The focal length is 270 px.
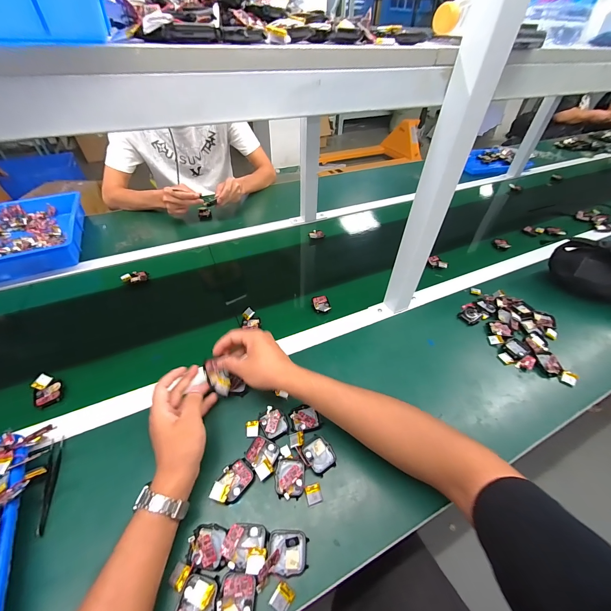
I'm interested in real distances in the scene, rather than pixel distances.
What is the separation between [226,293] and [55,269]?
2.045 ft

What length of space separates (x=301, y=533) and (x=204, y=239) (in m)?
0.713

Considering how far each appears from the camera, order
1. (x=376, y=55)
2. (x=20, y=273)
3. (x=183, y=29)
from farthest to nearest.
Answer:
(x=20, y=273) → (x=376, y=55) → (x=183, y=29)

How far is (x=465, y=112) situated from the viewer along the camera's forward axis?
33.8 cm

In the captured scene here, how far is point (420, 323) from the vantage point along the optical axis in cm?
55.9

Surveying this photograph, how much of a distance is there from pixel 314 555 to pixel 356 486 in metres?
0.088

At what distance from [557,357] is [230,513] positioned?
1.958 ft

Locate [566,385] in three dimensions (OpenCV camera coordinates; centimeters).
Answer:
(44.1, 13.5, 46.5)

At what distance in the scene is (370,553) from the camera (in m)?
0.320

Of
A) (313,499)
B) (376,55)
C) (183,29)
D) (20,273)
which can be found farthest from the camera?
(20,273)

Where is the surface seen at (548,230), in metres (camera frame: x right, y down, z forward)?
(0.712, -0.221, 0.805)

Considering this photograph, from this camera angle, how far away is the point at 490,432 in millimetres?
416

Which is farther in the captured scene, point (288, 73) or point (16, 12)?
point (288, 73)

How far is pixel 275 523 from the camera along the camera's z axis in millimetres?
335

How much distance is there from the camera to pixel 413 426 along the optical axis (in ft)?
1.075

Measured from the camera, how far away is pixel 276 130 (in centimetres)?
242.8

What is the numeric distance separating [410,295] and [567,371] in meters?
0.286

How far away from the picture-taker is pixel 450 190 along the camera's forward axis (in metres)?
0.411

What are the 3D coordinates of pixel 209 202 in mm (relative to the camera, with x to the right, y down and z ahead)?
(-285, -305, 816)

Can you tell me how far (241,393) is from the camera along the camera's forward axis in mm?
449

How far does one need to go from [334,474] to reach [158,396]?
259 mm

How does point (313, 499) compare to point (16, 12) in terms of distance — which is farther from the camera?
point (313, 499)

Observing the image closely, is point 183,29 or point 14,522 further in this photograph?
point 14,522
